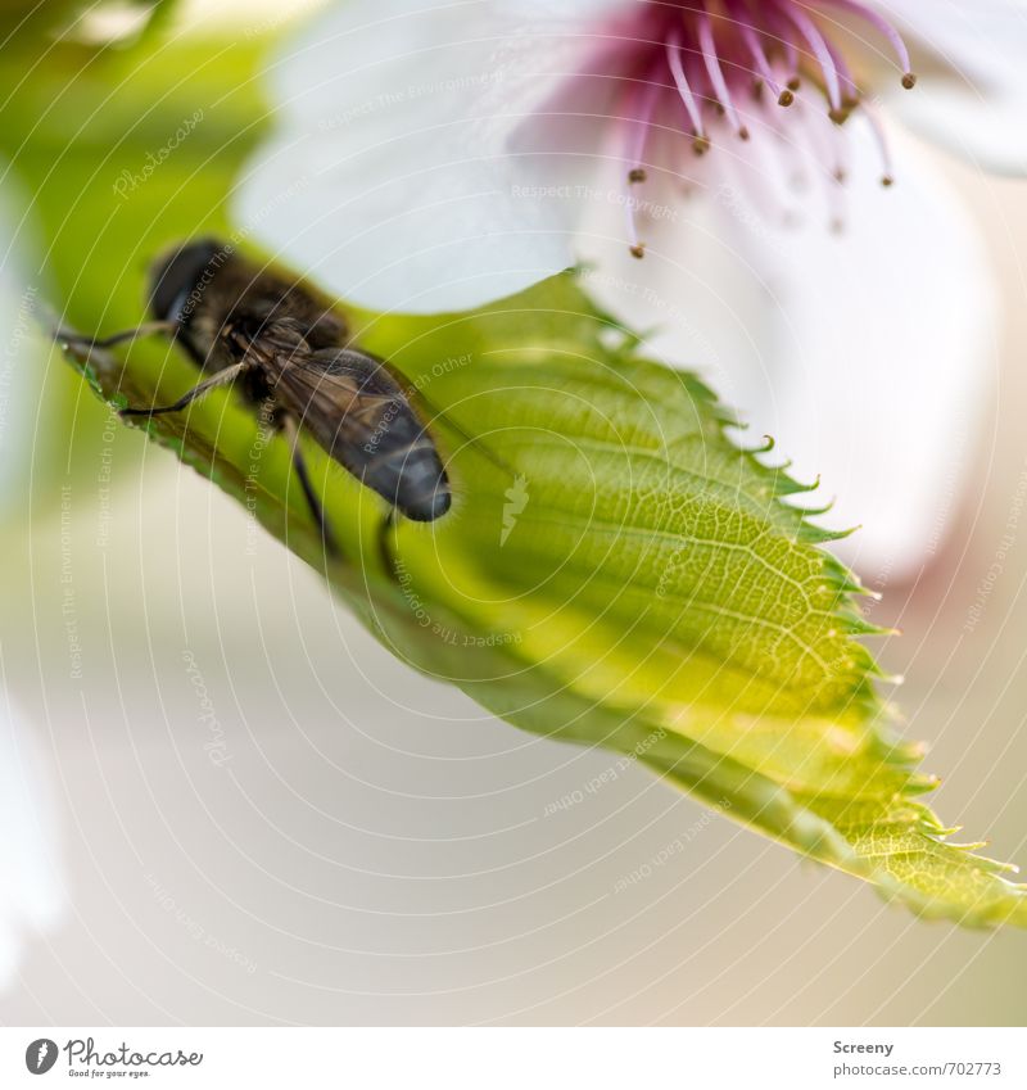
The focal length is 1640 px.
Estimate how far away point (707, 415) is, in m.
0.054
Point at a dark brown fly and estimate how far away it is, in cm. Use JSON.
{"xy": [293, 374], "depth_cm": 4.9}
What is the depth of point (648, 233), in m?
0.058
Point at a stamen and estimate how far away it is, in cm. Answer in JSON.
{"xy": [638, 162], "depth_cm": 5.7}
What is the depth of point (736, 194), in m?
0.059
